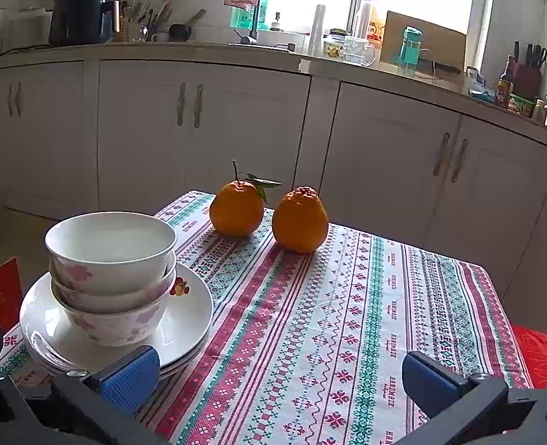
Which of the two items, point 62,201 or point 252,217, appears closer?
point 252,217

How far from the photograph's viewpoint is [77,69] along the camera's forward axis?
1.176 m

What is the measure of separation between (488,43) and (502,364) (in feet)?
4.846

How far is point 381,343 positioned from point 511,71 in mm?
1432

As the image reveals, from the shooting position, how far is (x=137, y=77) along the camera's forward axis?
3.797 ft

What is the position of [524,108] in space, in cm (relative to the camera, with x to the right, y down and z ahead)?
(96.6, -47.2, 118.8)

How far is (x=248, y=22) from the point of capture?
146.0cm

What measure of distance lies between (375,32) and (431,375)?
156.4 centimetres

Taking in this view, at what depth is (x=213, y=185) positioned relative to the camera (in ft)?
4.146

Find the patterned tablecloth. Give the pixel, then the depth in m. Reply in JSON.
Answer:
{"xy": [346, 322], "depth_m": 0.412}

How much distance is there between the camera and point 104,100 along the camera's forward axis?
1.208 metres

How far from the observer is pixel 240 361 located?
0.334 m

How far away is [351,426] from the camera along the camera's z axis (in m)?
0.279

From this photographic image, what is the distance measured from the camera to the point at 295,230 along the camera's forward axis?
515 millimetres

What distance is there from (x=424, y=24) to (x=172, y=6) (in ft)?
3.569

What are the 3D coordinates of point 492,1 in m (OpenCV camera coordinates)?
(0.922, -0.987, 1.224)

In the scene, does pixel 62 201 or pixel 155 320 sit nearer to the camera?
pixel 155 320

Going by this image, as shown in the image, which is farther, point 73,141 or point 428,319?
point 73,141
